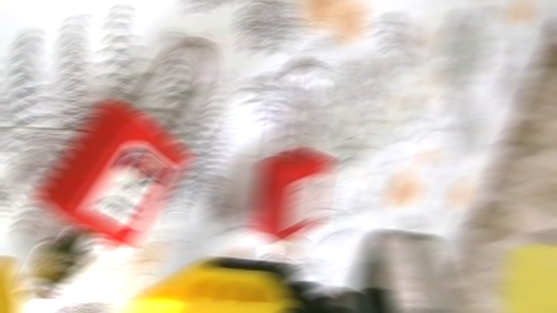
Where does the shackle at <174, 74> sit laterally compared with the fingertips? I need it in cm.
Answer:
3.5 to the left
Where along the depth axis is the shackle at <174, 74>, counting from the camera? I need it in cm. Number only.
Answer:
23.6
